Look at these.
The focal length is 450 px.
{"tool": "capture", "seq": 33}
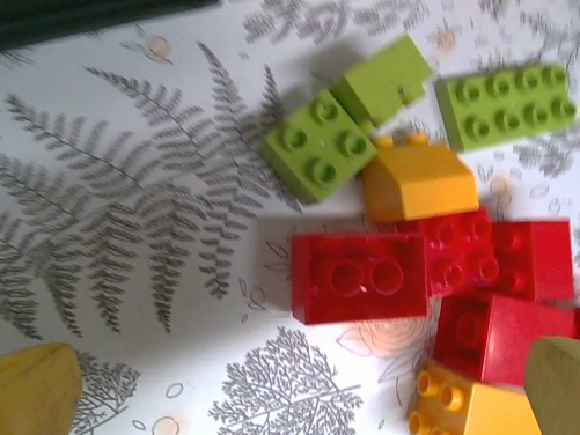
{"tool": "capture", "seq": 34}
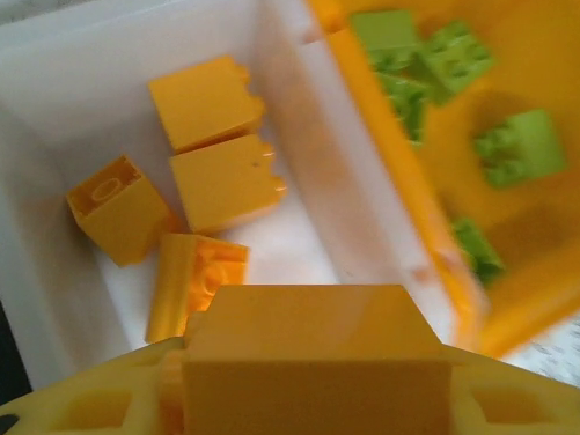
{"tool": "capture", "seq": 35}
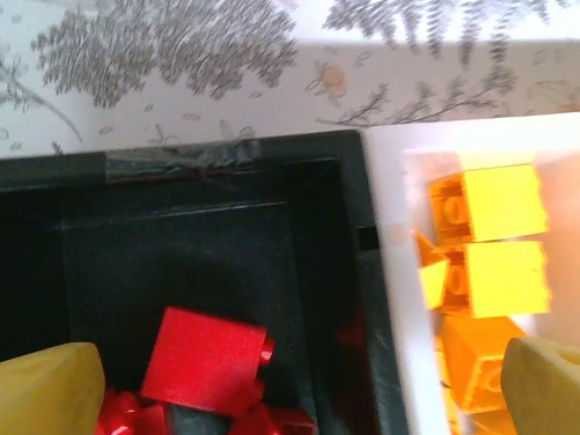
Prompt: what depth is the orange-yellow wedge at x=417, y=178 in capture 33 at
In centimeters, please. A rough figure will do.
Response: About 16 cm.

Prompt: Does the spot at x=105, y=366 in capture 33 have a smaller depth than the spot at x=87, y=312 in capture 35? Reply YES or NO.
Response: YES.

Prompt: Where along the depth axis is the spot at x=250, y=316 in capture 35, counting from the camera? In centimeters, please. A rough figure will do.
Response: About 20 cm.

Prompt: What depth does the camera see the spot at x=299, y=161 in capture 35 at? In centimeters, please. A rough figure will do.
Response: About 14 cm.

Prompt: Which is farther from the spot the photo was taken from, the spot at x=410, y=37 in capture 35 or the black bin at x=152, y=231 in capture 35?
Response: The spot at x=410, y=37 in capture 35.

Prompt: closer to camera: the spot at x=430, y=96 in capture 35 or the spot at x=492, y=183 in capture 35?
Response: The spot at x=492, y=183 in capture 35.

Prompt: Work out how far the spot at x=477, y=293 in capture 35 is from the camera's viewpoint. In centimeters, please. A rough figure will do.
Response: About 19 cm.

